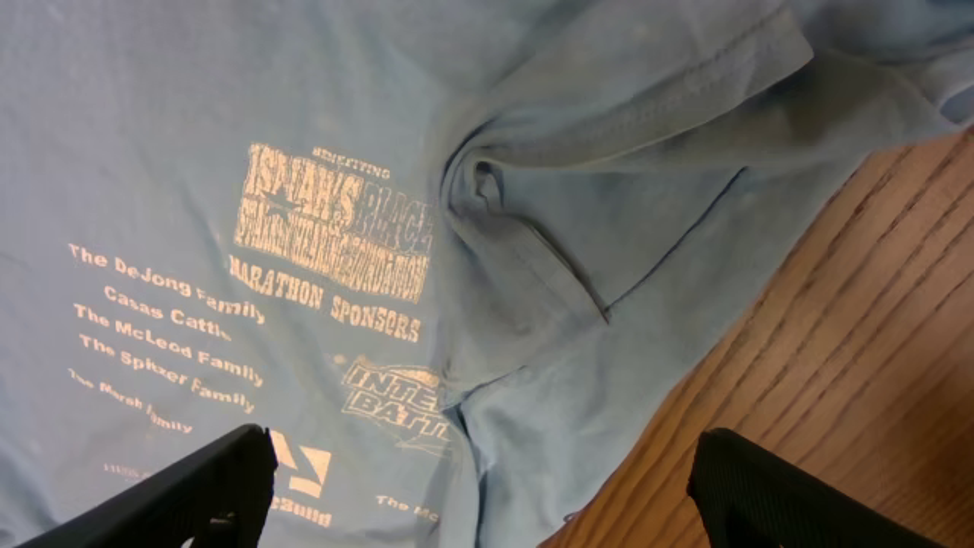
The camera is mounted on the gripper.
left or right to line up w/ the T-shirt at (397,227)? Left.
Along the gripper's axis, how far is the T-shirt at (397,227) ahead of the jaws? 12.2 cm.
